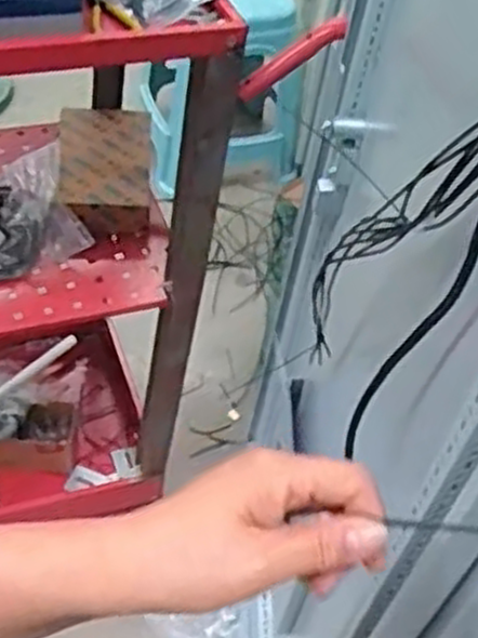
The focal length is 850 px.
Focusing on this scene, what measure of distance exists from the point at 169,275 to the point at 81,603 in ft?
2.34

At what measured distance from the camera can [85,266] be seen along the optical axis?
1071 mm

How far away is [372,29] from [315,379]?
45.0 centimetres

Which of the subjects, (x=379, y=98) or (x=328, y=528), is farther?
(x=379, y=98)

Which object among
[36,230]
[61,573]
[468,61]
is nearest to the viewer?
[61,573]

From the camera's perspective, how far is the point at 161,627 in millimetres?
1309

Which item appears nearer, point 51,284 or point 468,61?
point 468,61

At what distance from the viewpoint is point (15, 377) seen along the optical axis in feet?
4.87

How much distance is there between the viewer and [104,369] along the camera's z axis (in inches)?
60.33

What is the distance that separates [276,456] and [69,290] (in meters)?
0.71

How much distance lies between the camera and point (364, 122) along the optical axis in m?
0.88

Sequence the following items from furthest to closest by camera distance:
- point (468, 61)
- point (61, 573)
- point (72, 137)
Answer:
point (72, 137) → point (468, 61) → point (61, 573)

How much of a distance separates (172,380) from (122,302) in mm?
216

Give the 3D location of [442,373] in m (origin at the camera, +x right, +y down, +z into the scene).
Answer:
(0.136, 0.036, 0.571)

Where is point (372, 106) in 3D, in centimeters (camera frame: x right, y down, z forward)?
(13.7, -21.8, 87.2)

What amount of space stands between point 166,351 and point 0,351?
465 millimetres

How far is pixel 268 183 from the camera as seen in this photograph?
83.84 inches

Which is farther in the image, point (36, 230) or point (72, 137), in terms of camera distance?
point (72, 137)

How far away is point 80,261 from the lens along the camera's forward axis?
1070mm

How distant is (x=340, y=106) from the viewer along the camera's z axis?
0.87m

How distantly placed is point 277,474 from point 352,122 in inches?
22.41

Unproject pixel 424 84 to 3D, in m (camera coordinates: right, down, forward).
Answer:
(0.183, -0.232, 0.842)

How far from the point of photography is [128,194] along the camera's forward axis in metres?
1.11
